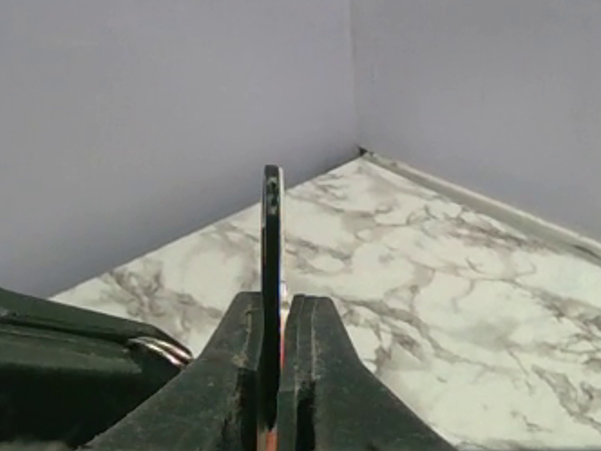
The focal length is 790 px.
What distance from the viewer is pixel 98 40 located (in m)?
0.78

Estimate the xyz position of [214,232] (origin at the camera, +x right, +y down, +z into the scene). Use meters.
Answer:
(-0.096, 0.008, 0.884)

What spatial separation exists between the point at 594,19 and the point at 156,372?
0.65 m

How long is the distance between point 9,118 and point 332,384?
72.5cm

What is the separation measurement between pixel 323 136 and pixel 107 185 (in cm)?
30.3

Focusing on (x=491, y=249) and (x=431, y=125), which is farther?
(x=431, y=125)

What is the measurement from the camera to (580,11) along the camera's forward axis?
2.329ft

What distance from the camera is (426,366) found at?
0.67m

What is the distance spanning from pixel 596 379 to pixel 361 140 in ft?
1.67

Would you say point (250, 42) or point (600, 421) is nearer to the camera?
point (600, 421)

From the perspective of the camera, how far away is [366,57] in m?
0.98

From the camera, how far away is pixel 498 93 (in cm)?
82.6

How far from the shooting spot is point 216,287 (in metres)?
0.79

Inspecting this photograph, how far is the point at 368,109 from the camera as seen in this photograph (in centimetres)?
101.5

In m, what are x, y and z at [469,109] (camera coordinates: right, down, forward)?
(0.190, -0.130, 0.872)

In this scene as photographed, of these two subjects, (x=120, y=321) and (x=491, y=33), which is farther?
(x=491, y=33)

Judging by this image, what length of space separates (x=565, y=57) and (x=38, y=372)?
2.244 feet

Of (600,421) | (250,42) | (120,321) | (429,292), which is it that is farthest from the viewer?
(250,42)

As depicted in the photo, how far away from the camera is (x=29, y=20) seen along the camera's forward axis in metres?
0.73

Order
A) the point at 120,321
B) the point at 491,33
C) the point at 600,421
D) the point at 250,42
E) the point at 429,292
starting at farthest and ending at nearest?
the point at 250,42
the point at 491,33
the point at 429,292
the point at 600,421
the point at 120,321

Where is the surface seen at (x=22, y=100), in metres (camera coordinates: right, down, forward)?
(-0.266, -0.120, 0.756)

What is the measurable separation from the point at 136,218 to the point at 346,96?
32.3 cm

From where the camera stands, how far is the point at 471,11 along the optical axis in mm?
813
